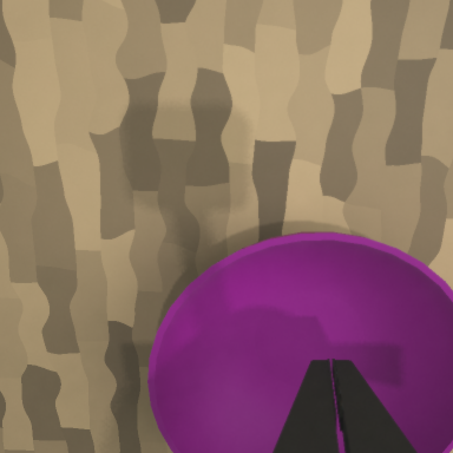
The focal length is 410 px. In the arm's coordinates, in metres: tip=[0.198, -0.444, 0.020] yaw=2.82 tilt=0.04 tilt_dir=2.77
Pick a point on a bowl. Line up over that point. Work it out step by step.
Bowl: at (299, 316)
Where the gripper would land: (318, 298)
Gap right in the picture ~ -0.010 m
Gap up in the picture ~ -0.011 m
Picture right, in the arm's axes = (cos(yaw), sin(yaw)) = (cos(2.82), sin(2.82)) = (-0.949, 0.316)
Picture up, in the arm's axes = (-sin(yaw), cos(yaw)) = (-0.316, -0.949)
Move = gap right * picture right + gap up * picture up = -0.010 * (-0.949, 0.316) + (-0.011) * (-0.316, -0.949) = (0.013, 0.007) m
Goal = tip + move = (0.198, -0.444) + (0.013, 0.007) = (0.211, -0.437) m
Length of the move = sqrt(0.013**2 + 0.007**2) = 0.015 m
Already lined up (within 0.02 m)? 0.015 < 0.02, so yes
